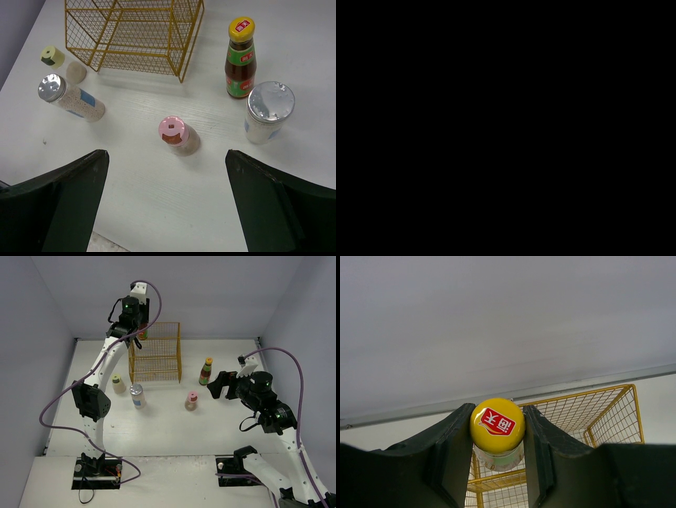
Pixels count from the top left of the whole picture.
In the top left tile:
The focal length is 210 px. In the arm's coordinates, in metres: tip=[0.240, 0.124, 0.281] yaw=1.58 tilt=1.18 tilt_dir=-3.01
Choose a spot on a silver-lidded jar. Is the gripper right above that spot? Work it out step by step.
Silver-lidded jar: pixel (269, 118)
Spot straight below the gripper: (210, 177)
Gap right in the image ≈ 0.095 m
Gap up in the image ≈ 0.063 m
Image right, in the arm's axes = (cos(yaw), sin(yaw)) = (cos(1.58), sin(1.58)) = (-0.009, 1.000)
Image up, in the arm's axes = (-sin(yaw), cos(yaw)) = (-1.000, -0.009)
Move = gap right · image right + gap up · image up = 0.095 · (-0.009, 1.000) + 0.063 · (-1.000, -0.009) = (-0.064, 0.094) m
New position = tip + move = (0.240, 0.124) + (-0.064, 0.094) = (0.176, 0.218) m
Length of the move = √((-0.064)² + 0.094²) = 0.114 m
Lined up (within 0.02 m)? 0.114 ≥ 0.02, so no
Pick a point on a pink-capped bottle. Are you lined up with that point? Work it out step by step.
Pink-capped bottle: pixel (176, 135)
Spot straight below the gripper: (210, 177)
Gap right in the image ≈ -0.041 m
Gap up in the image ≈ 0.060 m
Image right, in the arm's axes = (cos(yaw), sin(yaw)) = (cos(1.58), sin(1.58)) = (-0.009, 1.000)
Image up, in the arm's axes = (-sin(yaw), cos(yaw)) = (-1.000, -0.009)
Move = gap right · image right + gap up · image up = -0.041 · (-0.009, 1.000) + 0.060 · (-1.000, -0.009) = (-0.060, -0.042) m
New position = tip + move = (0.240, 0.124) + (-0.060, -0.042) = (0.180, 0.082) m
Length of the move = √((-0.060)² + (-0.042)²) = 0.073 m
Lined up (within 0.02 m)? 0.073 ≥ 0.02, so no
